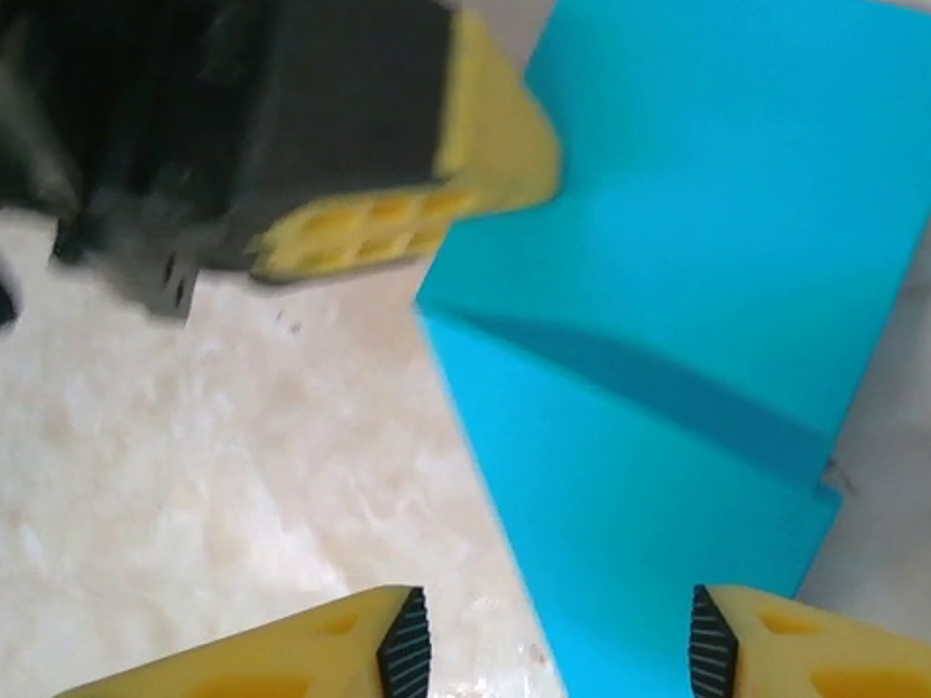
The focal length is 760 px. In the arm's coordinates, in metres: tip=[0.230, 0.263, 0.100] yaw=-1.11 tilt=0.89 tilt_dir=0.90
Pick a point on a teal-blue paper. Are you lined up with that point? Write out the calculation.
Teal-blue paper: pixel (657, 337)
Spot straight below the gripper: (754, 607)
Offset right in the image ~ -0.009 m
Offset up in the image ~ 0.057 m
Image right, in the arm's axes = (cos(yaw), sin(yaw)) = (cos(-1.11), sin(-1.11)) = (0.445, -0.896)
Image up, in the arm's axes = (-sin(yaw), cos(yaw)) = (0.896, 0.445)
Move = offset right * image right + offset up * image up = -0.009 * (0.445, -0.896) + 0.057 * (0.896, 0.445) = (0.047, 0.033) m
New position = tip + move = (0.230, 0.263) + (0.047, 0.033) = (0.277, 0.296) m
Distance to move = sqrt(0.047**2 + 0.033**2) = 0.057 m
Lined up (within 0.02 m)? 0.057 >= 0.02, so no
